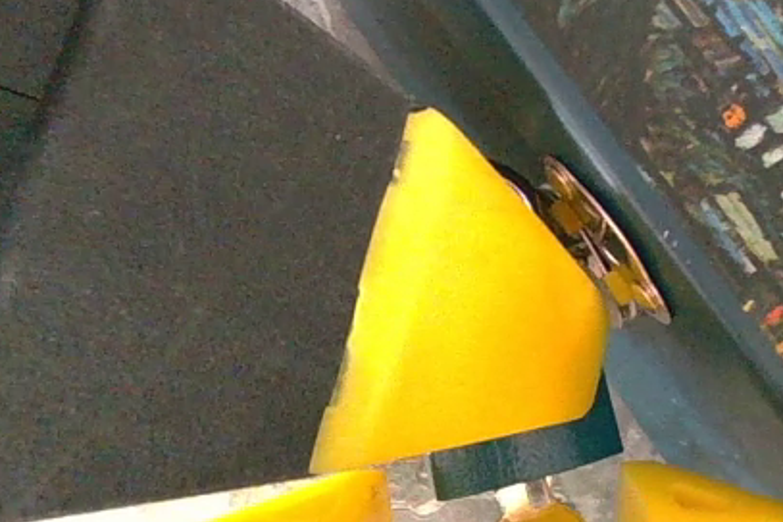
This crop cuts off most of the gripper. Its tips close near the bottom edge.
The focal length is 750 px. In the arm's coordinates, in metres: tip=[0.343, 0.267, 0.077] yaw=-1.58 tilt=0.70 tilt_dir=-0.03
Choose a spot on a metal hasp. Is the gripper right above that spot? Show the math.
Metal hasp: pixel (578, 218)
Where the gripper would land: (506, 502)
Gap right in the picture: about 0.008 m
Gap up in the picture: about 0.032 m
Picture right, in the arm's axes = (cos(yaw), sin(yaw)) = (cos(-1.58), sin(-1.58)) = (-0.009, -1.000)
Picture up, in the arm's axes = (-sin(yaw), cos(yaw)) = (1.000, -0.009)
Move = gap right * picture right + gap up * picture up = 0.008 * (-0.009, -1.000) + 0.032 * (1.000, -0.009) = (0.032, -0.008) m
New position = tip + move = (0.343, 0.267) + (0.032, -0.008) = (0.375, 0.259) m
Distance to move = sqrt(0.032^2 + (-0.008)^2) = 0.033 m
Lined up (within 0.02 m)? 0.033 >= 0.02, so no
